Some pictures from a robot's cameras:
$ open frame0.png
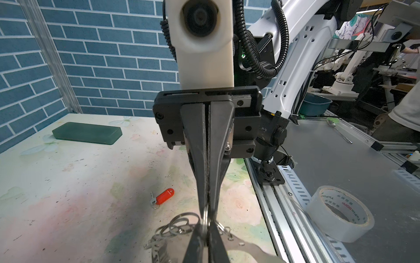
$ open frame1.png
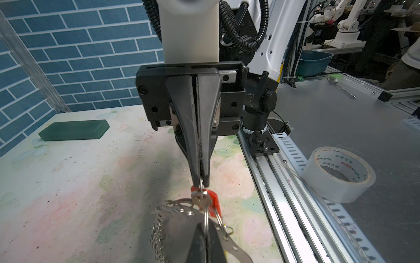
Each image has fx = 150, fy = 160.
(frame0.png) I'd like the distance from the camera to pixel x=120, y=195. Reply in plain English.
Pixel x=120, y=195 has a depth from the camera of 33.9 centimeters.
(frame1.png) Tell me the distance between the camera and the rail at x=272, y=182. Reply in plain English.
Along the camera's viewing axis, the rail at x=272, y=182 is 31.2 centimeters out.
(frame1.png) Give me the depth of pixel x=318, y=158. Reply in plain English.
The distance between the lens and pixel x=318, y=158 is 31.0 centimeters.
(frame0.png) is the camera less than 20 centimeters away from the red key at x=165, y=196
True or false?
false
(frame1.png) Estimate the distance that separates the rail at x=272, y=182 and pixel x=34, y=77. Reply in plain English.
The estimated distance from pixel x=34, y=77 to the rail at x=272, y=182 is 87.9 centimeters.
